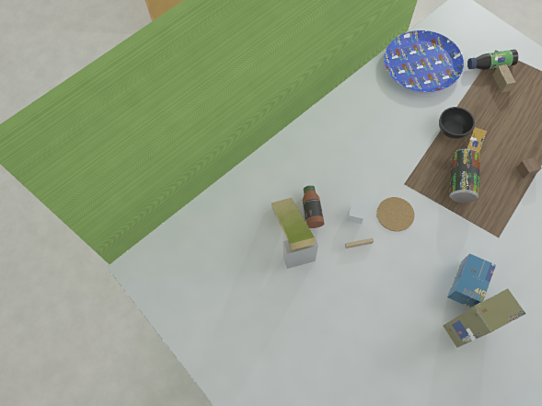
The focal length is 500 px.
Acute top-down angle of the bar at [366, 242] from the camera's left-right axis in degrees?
11

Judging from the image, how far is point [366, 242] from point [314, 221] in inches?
5.4

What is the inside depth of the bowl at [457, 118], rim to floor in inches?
1.3

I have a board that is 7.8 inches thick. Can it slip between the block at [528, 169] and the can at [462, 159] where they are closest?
No

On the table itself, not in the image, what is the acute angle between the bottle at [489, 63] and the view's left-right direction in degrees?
8

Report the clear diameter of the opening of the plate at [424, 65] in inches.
8.5

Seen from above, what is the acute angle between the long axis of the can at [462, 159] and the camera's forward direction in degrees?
14

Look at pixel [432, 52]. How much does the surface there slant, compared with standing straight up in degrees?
90

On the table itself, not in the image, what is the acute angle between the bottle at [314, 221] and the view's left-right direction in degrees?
82

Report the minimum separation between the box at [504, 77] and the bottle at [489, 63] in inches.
0.4

